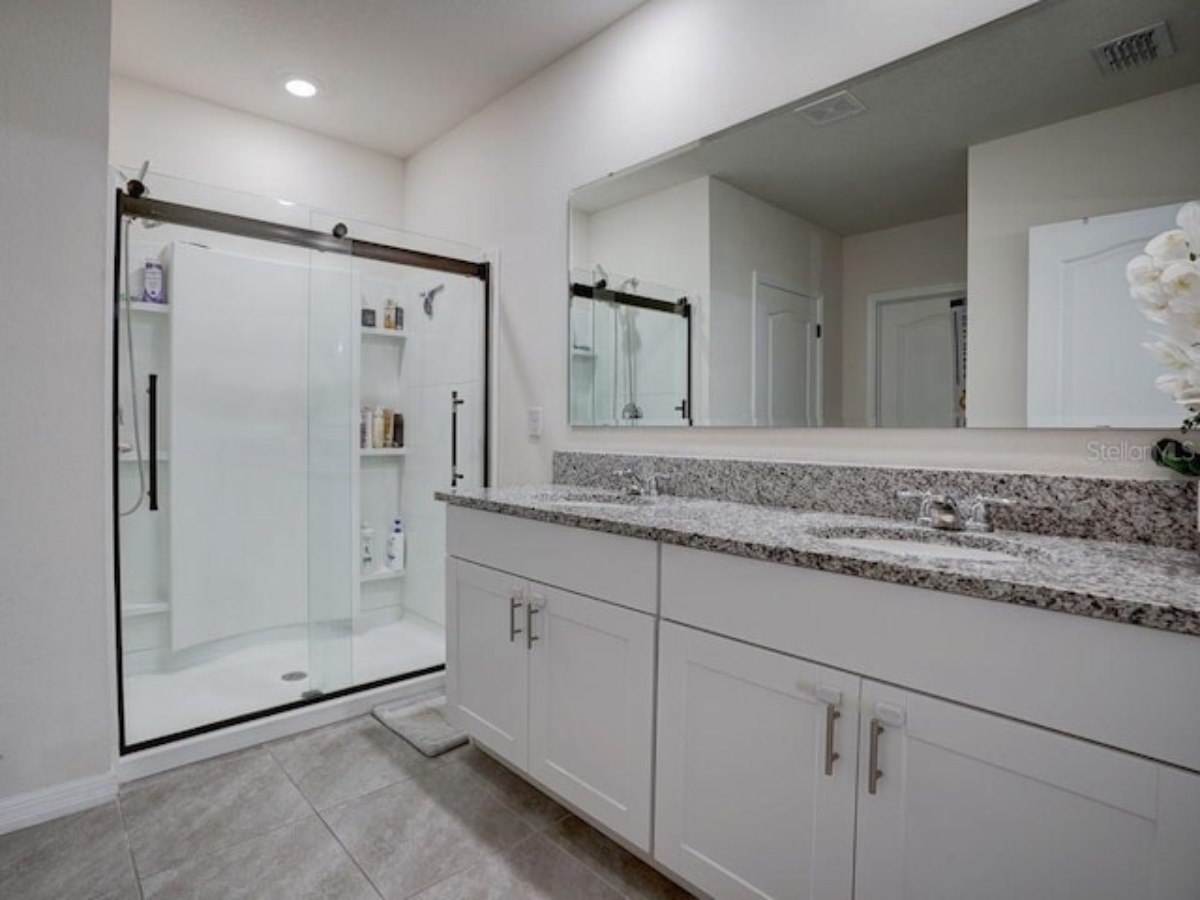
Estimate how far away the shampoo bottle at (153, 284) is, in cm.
253.8
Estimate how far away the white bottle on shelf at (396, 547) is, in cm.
303.7
